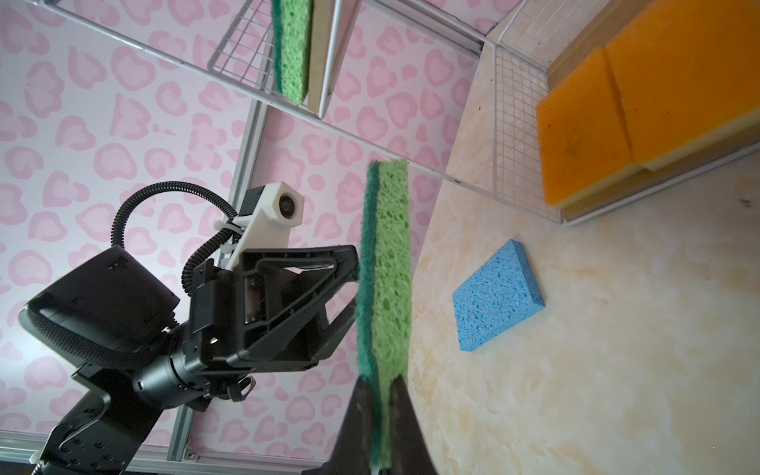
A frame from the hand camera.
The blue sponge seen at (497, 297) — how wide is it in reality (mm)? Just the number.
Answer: 75
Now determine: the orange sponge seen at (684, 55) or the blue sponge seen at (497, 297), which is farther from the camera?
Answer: blue sponge
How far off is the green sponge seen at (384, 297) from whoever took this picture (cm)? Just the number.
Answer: 9.6
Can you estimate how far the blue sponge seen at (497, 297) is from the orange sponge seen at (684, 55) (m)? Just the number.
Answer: 0.218
